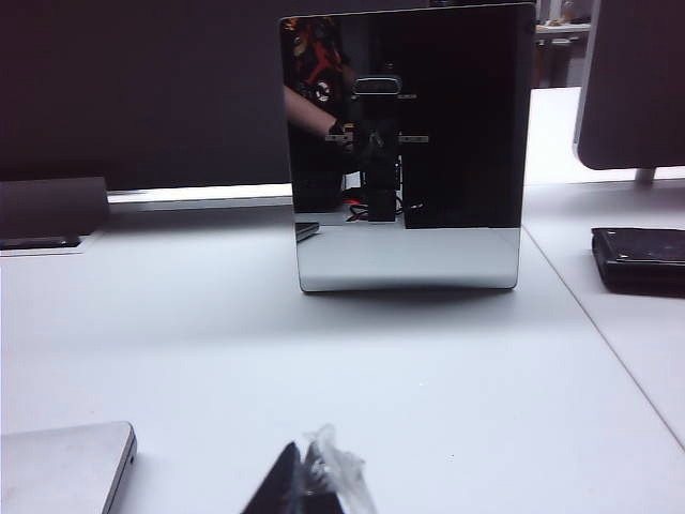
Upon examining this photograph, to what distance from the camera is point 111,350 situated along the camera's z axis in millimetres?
389

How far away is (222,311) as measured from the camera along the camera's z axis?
43.4 centimetres

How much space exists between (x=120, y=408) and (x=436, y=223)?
27.7 centimetres

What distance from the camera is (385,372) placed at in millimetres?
348

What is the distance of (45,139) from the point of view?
65.8 cm

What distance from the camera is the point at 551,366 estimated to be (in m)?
0.34

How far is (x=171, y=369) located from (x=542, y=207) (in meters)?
0.47

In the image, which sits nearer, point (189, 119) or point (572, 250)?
point (572, 250)

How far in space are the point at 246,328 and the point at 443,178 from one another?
20.5 cm

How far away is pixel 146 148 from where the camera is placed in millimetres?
652

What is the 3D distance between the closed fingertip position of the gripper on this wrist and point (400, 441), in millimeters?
215

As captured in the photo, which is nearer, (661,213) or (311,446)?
(311,446)

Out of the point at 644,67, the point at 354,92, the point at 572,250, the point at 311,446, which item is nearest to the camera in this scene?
the point at 311,446

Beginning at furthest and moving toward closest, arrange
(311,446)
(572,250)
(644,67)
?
1. (644,67)
2. (572,250)
3. (311,446)

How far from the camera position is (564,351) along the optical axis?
0.36 m

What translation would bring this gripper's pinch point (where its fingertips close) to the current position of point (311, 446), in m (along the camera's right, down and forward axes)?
(-0.013, 0.075, 0.193)

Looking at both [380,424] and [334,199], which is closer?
[380,424]

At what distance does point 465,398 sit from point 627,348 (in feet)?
0.45

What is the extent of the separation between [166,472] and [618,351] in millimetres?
315

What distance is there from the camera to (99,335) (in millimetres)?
409

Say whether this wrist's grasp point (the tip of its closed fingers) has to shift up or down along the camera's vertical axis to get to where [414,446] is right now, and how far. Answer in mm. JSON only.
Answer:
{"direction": "down", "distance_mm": 76}

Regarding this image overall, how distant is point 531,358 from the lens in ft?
1.16

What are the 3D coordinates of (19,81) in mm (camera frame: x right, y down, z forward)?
(-422, -223, 625)

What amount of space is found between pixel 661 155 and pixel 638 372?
0.42 meters

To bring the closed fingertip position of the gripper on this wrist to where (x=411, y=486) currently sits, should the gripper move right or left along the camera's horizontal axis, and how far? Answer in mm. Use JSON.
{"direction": "right", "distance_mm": 43}

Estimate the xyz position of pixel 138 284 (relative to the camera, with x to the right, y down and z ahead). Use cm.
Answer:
(-20.8, 2.9, 48.4)

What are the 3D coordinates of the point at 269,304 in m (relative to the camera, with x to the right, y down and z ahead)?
(-0.072, 0.044, 0.439)
